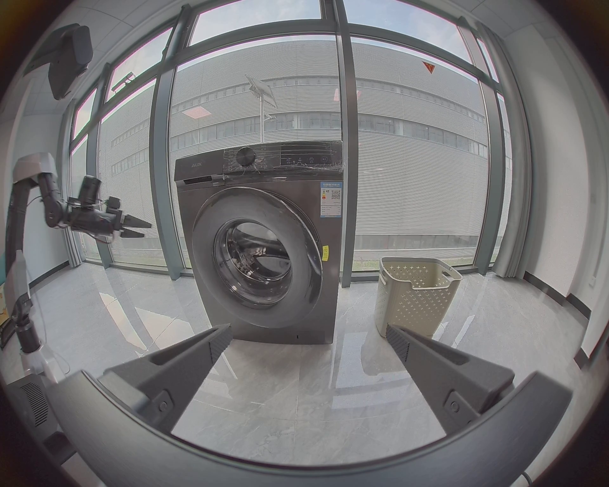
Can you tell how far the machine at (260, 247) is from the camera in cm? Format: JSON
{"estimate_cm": 59.1}
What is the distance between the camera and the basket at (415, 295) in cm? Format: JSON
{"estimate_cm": 59.3}
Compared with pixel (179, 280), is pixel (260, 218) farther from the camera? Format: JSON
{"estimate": false}
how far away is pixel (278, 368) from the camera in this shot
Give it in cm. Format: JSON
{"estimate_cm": 57.8}
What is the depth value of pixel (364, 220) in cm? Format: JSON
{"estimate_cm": 108.4}
